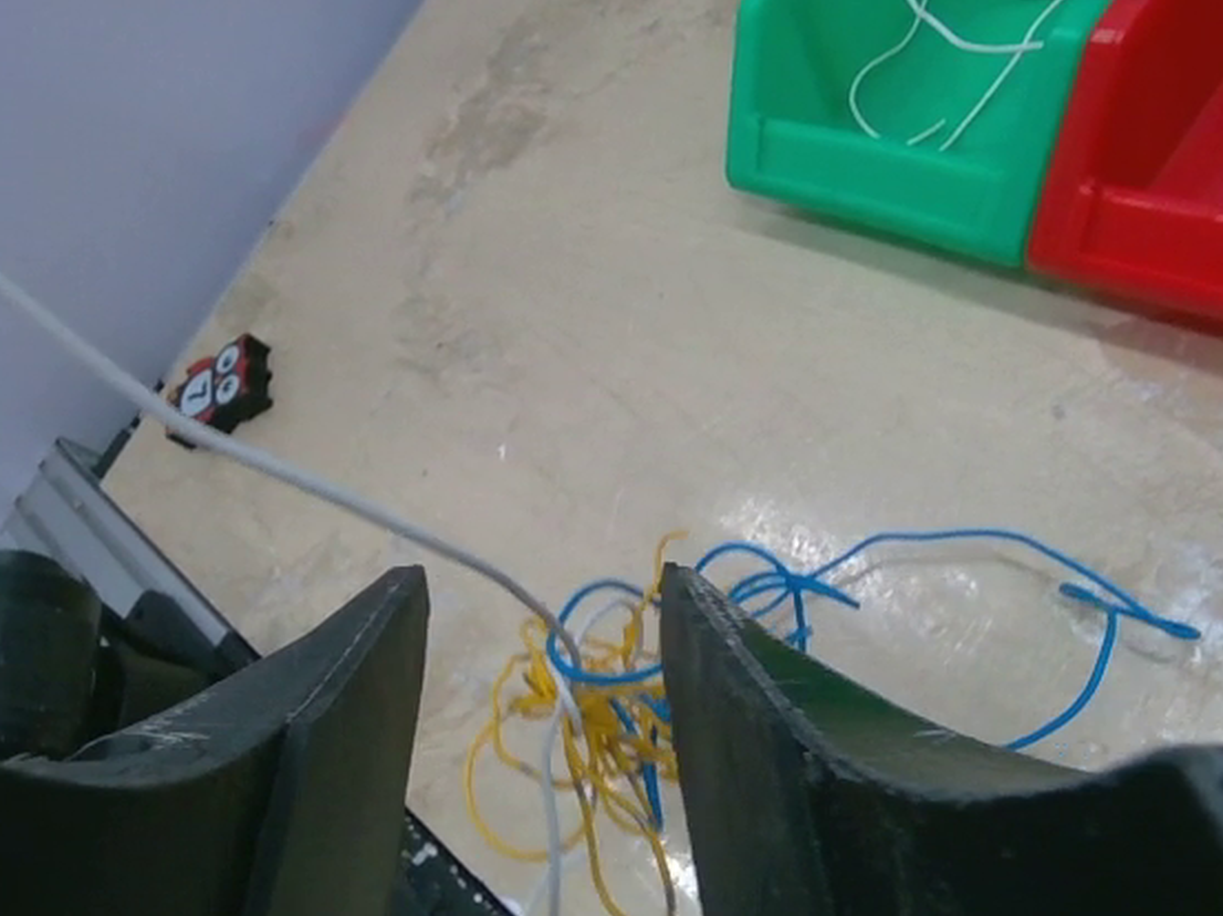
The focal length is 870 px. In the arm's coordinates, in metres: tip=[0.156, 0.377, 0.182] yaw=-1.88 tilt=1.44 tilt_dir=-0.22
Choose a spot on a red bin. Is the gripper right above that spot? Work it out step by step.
Red bin: pixel (1135, 220)
Where the gripper would land: (822, 771)
Offset right in the picture ≈ 0.125 m
Offset up in the picture ≈ 0.128 m
Picture right, in the arm's axes = (cos(yaw), sin(yaw)) = (cos(-1.88), sin(-1.88)) = (-0.304, -0.953)
Picture up, in the arm's axes = (-sin(yaw), cos(yaw)) = (0.953, -0.304)
Move = offset right × picture right + offset up × picture up = 0.125 × (-0.304, -0.953) + 0.128 × (0.953, -0.304) = (0.084, -0.158) m
Target = tip + move = (0.156, 0.377) + (0.084, -0.158) = (0.240, 0.219) m
Length of the move = √(0.084² + (-0.158)²) = 0.179 m
Lined up (within 0.02 m)? 0.179 ≥ 0.02, so no
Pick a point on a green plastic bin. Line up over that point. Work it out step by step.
Green plastic bin: pixel (826, 5)
Where the gripper would land: (822, 771)
Offset right in the picture ≈ 0.064 m
Offset up in the picture ≈ 0.260 m
Picture right, in the arm's axes = (cos(yaw), sin(yaw)) = (cos(-1.88), sin(-1.88)) = (-0.304, -0.953)
Picture up, in the arm's axes = (-sin(yaw), cos(yaw)) = (0.953, -0.304)
Move = offset right × picture right + offset up × picture up = 0.064 × (-0.304, -0.953) + 0.260 × (0.953, -0.304) = (0.228, -0.140) m
Target = tip + move = (0.156, 0.377) + (0.228, -0.140) = (0.384, 0.237) m
Length of the move = √(0.228² + (-0.140)²) = 0.268 m
Already lined up (within 0.02 m)? 0.268 ≥ 0.02, so no
